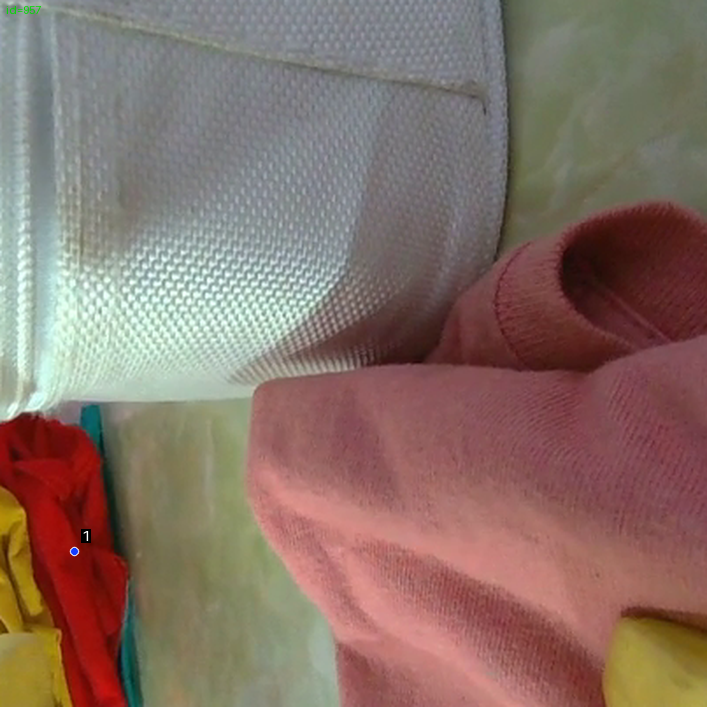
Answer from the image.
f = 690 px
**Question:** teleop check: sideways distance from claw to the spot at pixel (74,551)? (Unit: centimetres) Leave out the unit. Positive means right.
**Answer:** -14.0

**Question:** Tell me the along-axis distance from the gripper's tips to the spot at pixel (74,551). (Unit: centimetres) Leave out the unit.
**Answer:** 24.6

